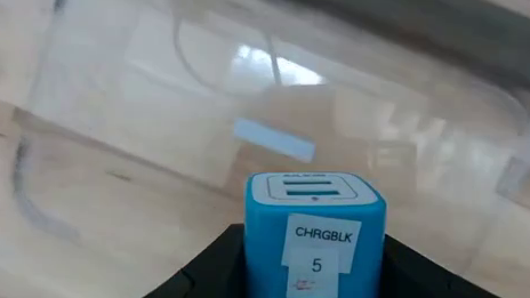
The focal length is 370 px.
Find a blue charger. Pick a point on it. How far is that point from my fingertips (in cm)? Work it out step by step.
Where the fingertips would meet: pixel (307, 242), depth ≈ 10.9 cm
Blue charger: pixel (314, 211), depth ≈ 7.8 cm
Forward = object depth − fingertip depth = 7.8 − 10.9 = -3.1 cm
Right of the fingertips ≈ -0.2 cm
Down from the fingertips ≈ -1.2 cm
Distance = √(forward² + right² + down²) = √((-3.1)² + (-0.2)² + (-1.2)²) = 3.3 cm
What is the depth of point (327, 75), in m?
0.168
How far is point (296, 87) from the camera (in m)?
0.170
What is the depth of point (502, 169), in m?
0.169
